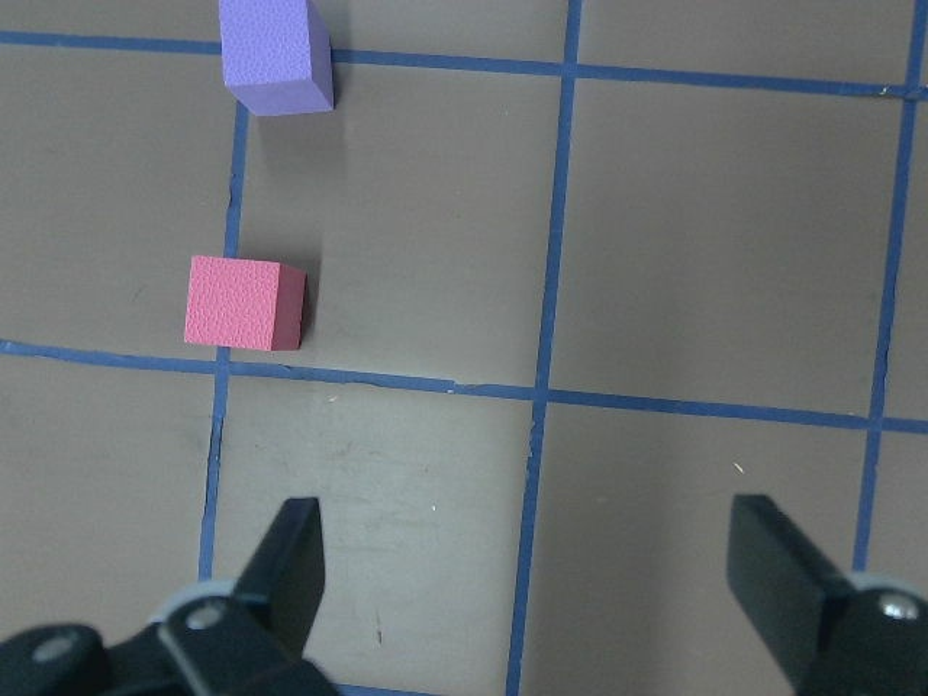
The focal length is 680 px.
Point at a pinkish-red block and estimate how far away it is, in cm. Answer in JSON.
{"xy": [242, 303], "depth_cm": 44.9}
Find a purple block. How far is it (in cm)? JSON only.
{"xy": [276, 39], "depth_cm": 43.9}
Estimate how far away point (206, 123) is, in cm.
50.8
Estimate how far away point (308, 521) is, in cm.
13.3
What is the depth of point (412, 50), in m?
0.499
